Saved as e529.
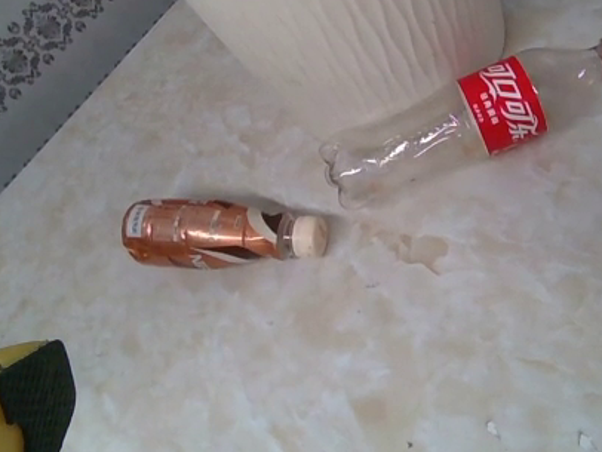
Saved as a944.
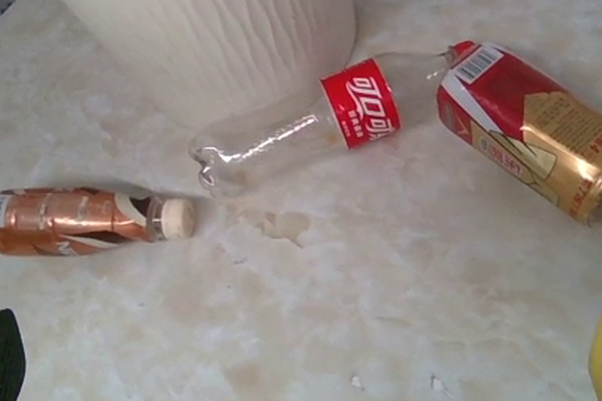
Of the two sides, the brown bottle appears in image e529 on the left.
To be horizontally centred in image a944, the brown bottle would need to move right.
